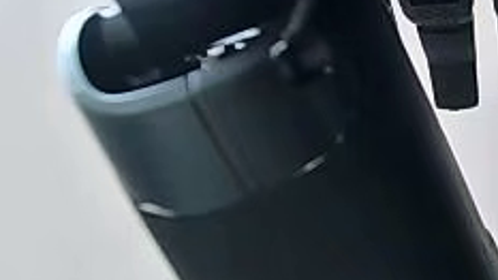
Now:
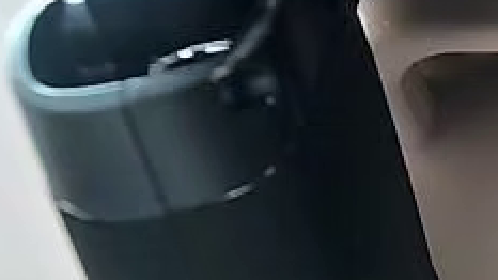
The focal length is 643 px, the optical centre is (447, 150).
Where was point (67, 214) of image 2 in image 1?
on the gripper
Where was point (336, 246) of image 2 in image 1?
on the gripper
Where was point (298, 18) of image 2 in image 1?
on the gripper
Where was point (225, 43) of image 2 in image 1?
moved
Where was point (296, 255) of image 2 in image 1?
on the gripper
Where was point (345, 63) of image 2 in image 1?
on the gripper
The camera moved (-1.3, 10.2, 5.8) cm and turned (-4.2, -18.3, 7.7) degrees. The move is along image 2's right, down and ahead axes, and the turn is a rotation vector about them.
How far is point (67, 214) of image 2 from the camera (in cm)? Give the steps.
Same point in image 1: it moves with the camera, so can't triangulate
Depth by eye ~ 5.9 cm
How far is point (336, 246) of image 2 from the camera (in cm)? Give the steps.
Same point in image 1: it moves with the camera, so can't triangulate
Depth by eye ~ 6.3 cm
